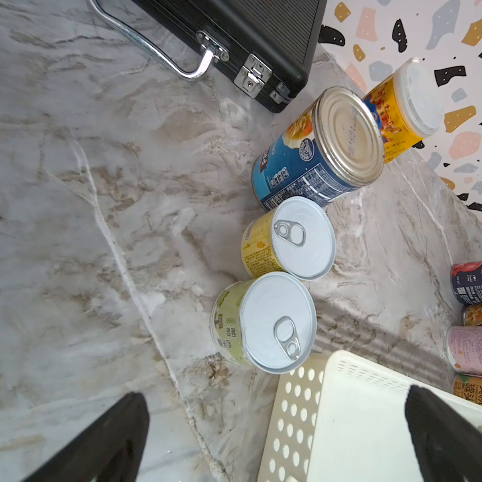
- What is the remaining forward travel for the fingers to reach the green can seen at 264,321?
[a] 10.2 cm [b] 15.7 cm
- a
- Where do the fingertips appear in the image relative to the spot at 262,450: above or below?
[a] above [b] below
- a
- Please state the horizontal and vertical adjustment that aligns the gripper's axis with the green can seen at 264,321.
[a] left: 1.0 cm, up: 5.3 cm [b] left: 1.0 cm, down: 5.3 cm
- b
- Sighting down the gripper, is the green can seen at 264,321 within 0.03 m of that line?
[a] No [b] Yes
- a
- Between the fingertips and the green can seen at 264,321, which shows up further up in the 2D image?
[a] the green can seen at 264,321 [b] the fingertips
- a
